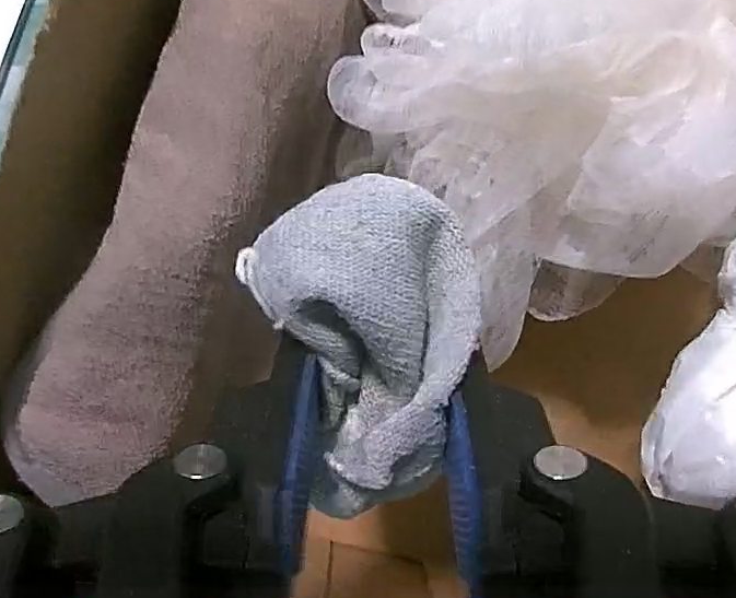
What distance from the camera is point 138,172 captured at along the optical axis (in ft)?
0.522

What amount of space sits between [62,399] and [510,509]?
0.118 metres

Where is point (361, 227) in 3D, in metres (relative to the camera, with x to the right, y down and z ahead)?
(-0.001, -0.011, 0.108)

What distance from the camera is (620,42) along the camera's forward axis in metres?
0.133

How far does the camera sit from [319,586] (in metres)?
0.183

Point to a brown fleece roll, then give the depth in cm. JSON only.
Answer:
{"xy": [201, 122], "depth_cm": 16.0}

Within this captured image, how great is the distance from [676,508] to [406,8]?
0.445ft

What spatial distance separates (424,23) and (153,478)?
0.117 m

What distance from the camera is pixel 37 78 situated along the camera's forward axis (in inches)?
5.39

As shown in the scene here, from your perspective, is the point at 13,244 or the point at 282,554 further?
the point at 13,244

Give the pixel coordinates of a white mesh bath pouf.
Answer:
(584,36)

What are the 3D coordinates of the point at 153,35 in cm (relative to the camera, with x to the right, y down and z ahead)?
(-6.4, -7.5, 17.9)

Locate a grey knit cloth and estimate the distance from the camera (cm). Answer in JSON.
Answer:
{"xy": [378, 286], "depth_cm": 10.6}

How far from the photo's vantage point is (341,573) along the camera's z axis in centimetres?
20.0

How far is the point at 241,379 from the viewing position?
0.196m

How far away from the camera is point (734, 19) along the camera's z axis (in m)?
0.149

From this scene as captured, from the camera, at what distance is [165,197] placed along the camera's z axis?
0.157m

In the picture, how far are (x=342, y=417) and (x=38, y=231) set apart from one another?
0.307 ft

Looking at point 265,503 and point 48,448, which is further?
point 48,448

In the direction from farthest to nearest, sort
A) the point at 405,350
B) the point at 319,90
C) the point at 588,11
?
the point at 319,90 → the point at 588,11 → the point at 405,350
